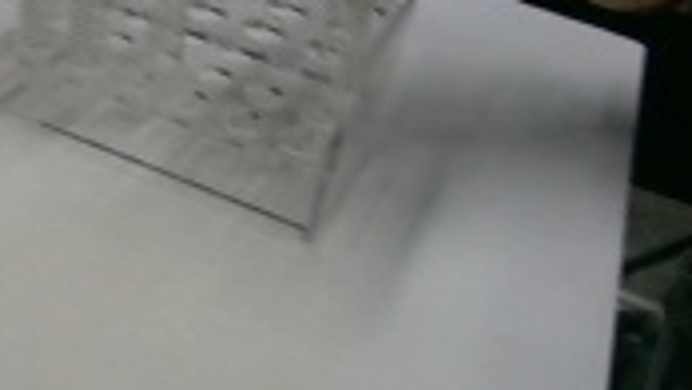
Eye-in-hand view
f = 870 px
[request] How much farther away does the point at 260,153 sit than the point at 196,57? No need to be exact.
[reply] Estimated 0.06 metres.
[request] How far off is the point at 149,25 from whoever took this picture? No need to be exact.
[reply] The point at 149,25 sits about 0.32 metres away.
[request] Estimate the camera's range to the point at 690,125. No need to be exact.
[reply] 1.39 metres or so.
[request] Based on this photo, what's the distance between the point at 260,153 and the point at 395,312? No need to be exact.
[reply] It's about 0.10 metres.
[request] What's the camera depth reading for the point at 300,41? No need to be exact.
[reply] Its depth is about 0.32 metres.
